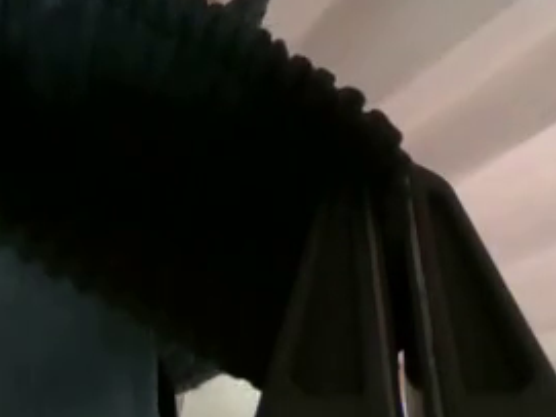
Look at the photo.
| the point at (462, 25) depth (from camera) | 30 in |
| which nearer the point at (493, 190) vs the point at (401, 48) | The point at (401, 48) |
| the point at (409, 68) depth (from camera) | 33 in |
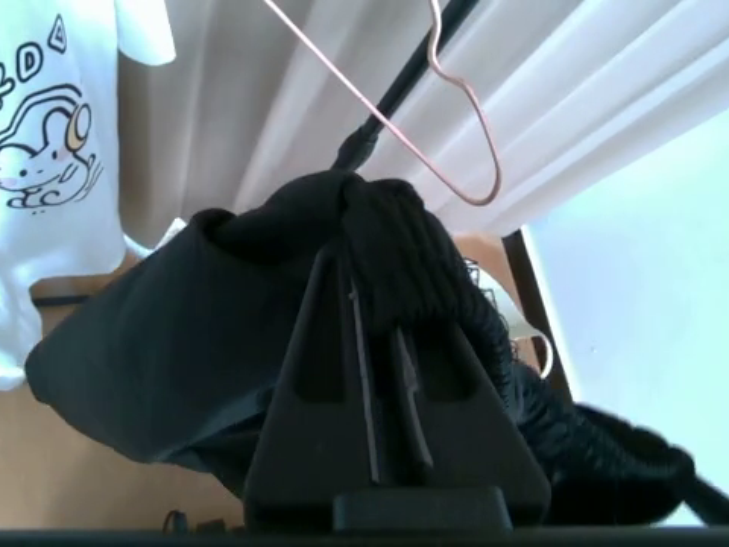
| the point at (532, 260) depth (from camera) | 65 in |
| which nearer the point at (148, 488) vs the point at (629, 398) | The point at (148, 488) |
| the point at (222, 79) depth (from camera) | 31 in |
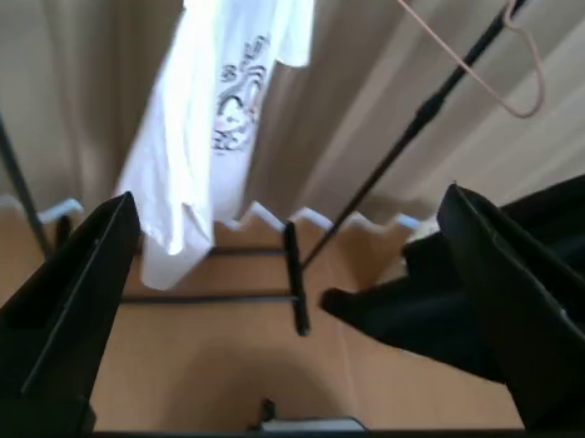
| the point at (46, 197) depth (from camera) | 49 in |
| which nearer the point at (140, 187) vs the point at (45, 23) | The point at (140, 187) |
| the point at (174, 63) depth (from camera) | 14 in |
